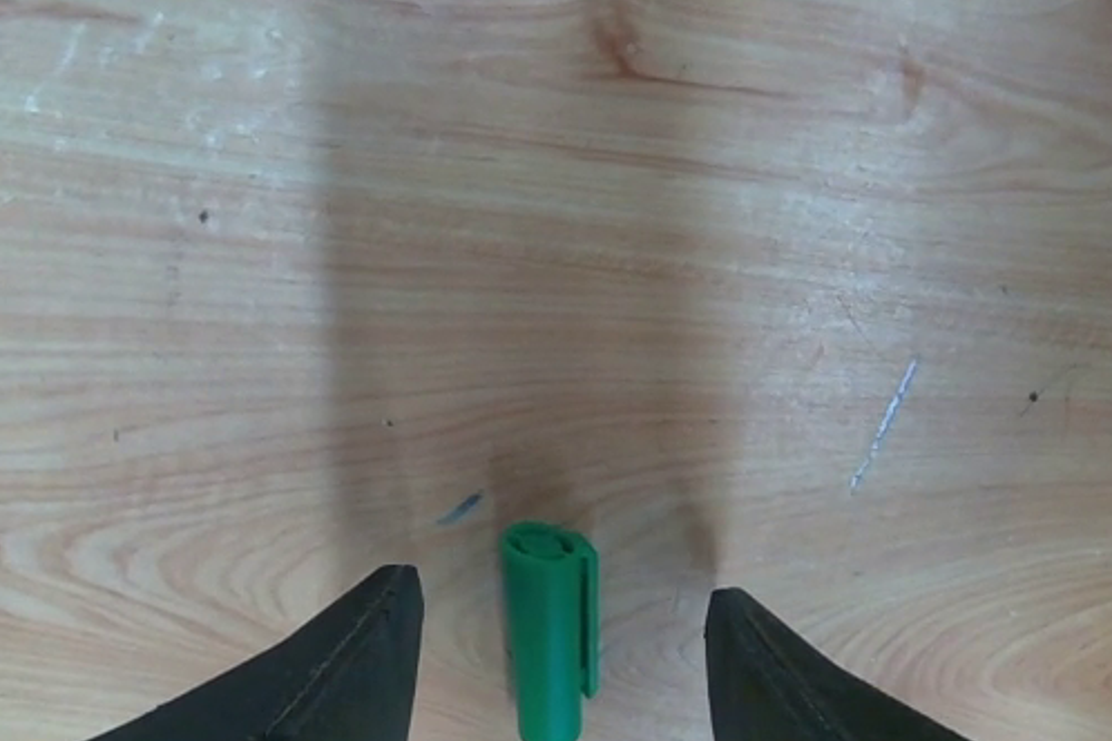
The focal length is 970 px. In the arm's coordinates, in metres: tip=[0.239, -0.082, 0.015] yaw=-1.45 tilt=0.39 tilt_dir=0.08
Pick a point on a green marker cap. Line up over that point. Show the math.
Green marker cap: pixel (548, 630)
Where the gripper would land: (559, 600)
Gap right in the picture ~ -0.002 m
Gap up in the picture ~ -0.004 m
Picture right, in the arm's axes = (cos(yaw), sin(yaw)) = (cos(-1.45), sin(-1.45)) = (0.121, -0.993)
Picture up, in the arm's axes = (-sin(yaw), cos(yaw)) = (0.993, 0.121)
Move = gap right * picture right + gap up * picture up = -0.002 * (0.121, -0.993) + (-0.004) * (0.993, 0.121) = (-0.004, 0.002) m
New position = tip + move = (0.239, -0.082) + (-0.004, 0.002) = (0.235, -0.080) m
Distance to move = sqrt((-0.004)**2 + 0.002**2) = 0.004 m
Lined up before moving (within 0.02 m)? 0.004 < 0.02, so yes
